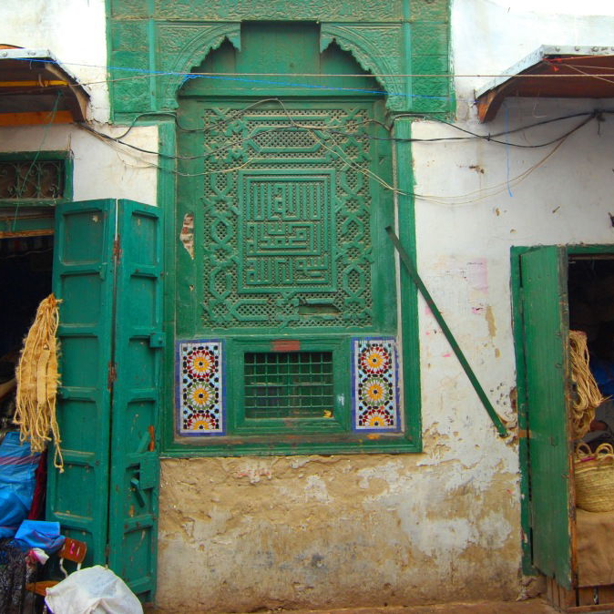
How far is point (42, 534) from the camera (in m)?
4.570
